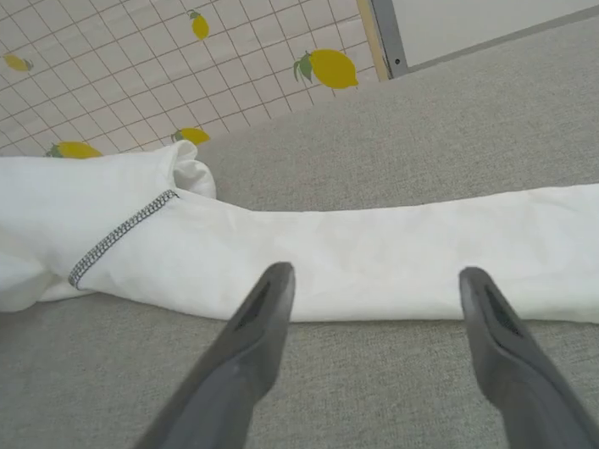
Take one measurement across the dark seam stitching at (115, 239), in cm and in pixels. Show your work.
Actual size ≈ 8.1 cm
Edges: (69, 283), (169, 189)
Apparent size = √((169 - 69)² + (283 - 189)²) = 137 px
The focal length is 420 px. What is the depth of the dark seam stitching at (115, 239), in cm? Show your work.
Distance from the camera = focal length × actual size / apparent size = 420 × 8.1 / 137 = 24.8 cm
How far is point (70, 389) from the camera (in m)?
0.195
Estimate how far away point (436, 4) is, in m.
0.893
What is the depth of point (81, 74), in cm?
79.4
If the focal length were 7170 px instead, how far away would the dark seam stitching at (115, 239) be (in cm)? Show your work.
Distance from the camera = focal length × actual size / apparent size = 7170 × 8.1 / 137 = 423.9 cm
